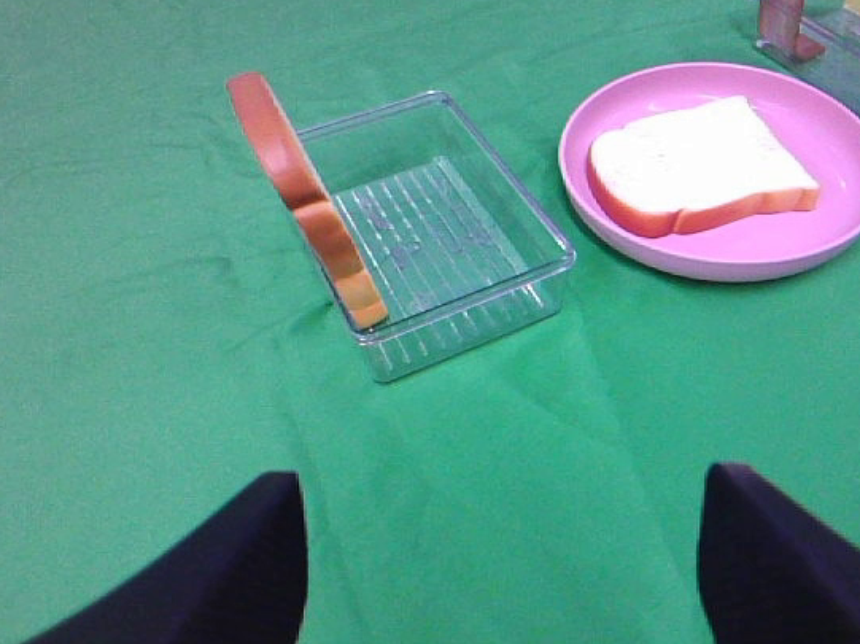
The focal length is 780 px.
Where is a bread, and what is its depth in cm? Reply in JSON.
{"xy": [695, 169], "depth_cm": 51.8}
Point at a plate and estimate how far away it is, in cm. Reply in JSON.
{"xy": [765, 247], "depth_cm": 49.7}
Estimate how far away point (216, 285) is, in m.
0.500
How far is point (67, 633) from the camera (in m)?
0.076
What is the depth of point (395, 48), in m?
0.679
